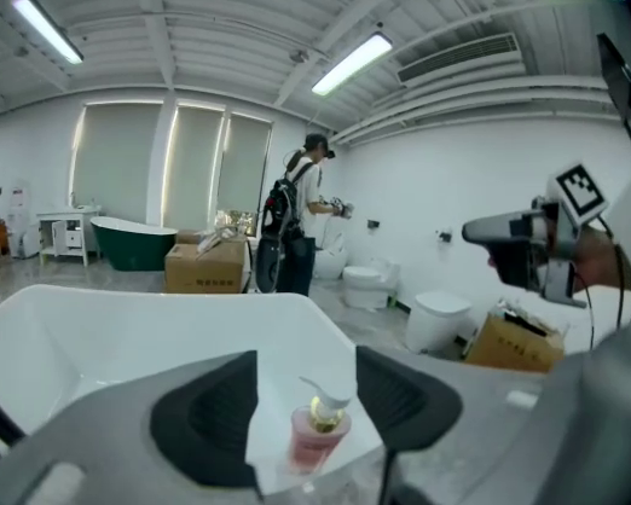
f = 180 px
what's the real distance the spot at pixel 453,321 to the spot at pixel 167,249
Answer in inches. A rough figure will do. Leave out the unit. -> 126
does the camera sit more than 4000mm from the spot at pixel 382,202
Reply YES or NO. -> NO.
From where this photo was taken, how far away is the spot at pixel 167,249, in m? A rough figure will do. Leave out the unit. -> 1.90
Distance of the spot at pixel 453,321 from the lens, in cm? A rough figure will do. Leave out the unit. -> 132
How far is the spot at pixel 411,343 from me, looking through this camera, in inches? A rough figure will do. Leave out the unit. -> 58
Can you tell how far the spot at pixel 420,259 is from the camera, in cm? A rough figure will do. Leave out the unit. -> 217
